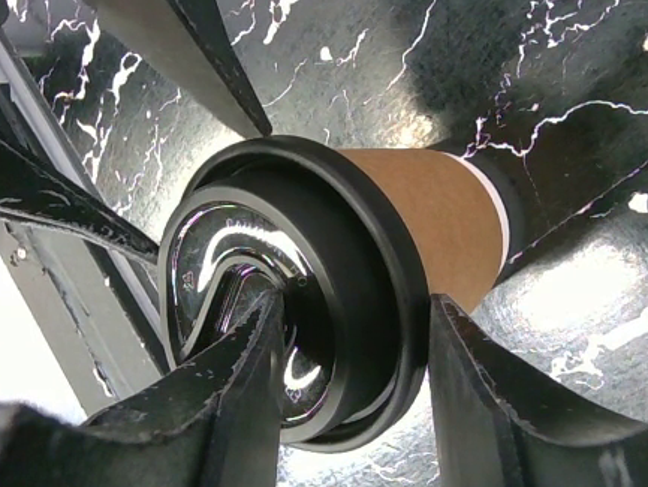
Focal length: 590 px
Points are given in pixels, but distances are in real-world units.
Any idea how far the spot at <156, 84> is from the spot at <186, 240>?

~19.0 centimeters

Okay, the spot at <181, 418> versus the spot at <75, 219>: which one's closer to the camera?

the spot at <181, 418>

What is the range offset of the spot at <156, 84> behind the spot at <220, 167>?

~16.1 centimeters

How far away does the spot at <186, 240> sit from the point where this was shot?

~16.4 centimeters

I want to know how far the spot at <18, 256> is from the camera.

~47.5 centimeters

